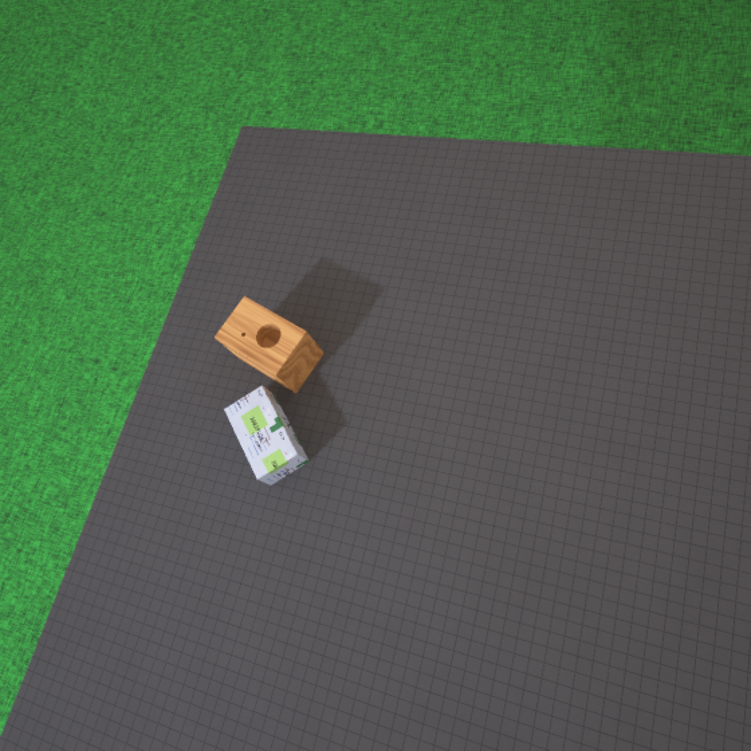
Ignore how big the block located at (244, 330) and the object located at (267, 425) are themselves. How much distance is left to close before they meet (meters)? 0.014
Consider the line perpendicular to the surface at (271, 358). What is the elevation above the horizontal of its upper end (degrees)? 90
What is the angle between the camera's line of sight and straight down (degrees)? 24
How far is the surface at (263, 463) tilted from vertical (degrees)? 90
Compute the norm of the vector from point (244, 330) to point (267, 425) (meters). 0.101
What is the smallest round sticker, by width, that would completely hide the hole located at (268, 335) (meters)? 0.027
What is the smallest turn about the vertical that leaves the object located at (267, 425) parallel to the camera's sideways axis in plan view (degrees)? 60
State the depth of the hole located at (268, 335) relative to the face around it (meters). 0.018
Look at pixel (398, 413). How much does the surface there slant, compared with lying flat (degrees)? 0
